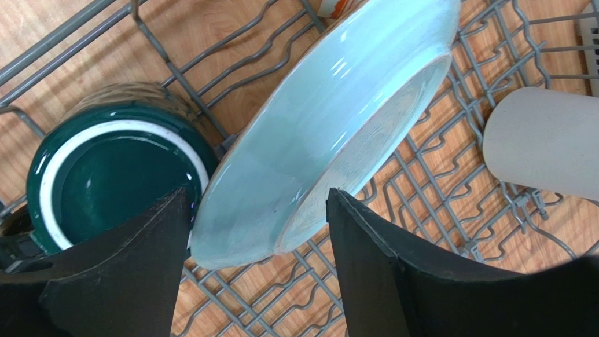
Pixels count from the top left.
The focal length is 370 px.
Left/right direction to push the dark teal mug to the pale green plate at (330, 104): right.
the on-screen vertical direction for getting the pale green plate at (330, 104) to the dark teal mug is down
